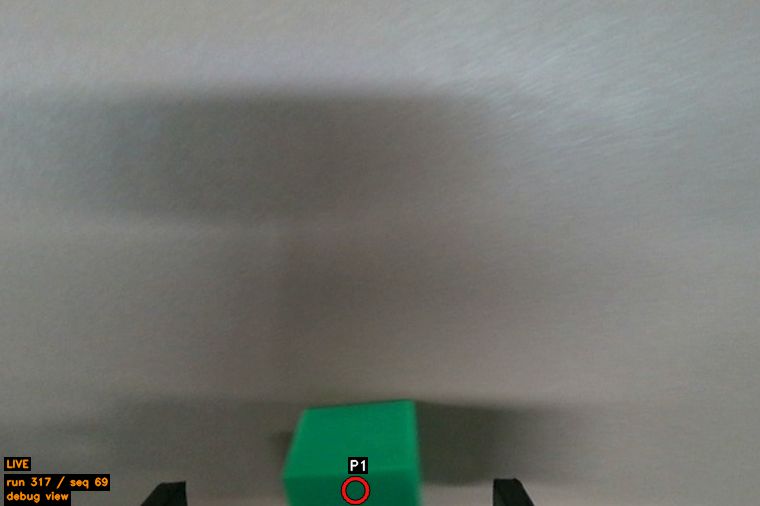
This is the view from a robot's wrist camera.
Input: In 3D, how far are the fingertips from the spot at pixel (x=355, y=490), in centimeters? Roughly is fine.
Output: 3 cm.
